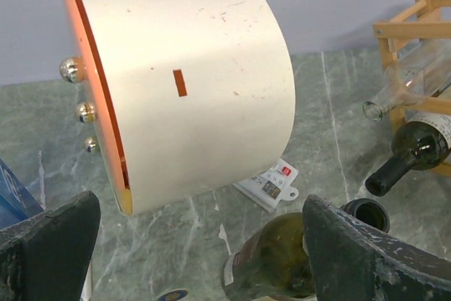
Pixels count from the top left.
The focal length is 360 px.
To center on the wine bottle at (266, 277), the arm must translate right.
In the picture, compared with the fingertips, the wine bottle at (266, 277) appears lower.
